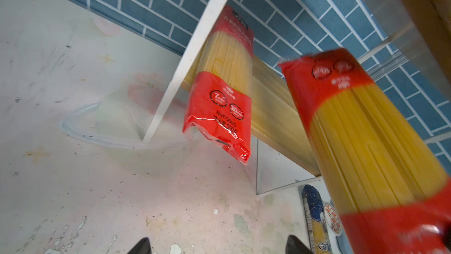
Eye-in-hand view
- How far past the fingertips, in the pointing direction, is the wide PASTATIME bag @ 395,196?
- 3.0 centimetres
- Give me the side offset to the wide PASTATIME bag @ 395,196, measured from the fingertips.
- Right 12.9 centimetres
